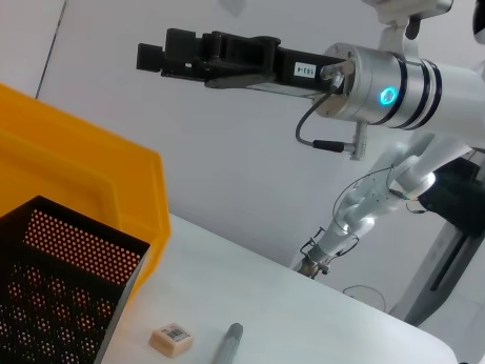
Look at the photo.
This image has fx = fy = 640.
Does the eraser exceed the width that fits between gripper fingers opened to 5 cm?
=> no
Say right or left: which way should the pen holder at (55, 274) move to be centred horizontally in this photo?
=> right
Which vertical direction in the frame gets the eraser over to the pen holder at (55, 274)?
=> up
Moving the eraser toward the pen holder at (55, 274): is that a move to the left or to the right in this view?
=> left
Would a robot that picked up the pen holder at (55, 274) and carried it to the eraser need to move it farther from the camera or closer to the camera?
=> farther
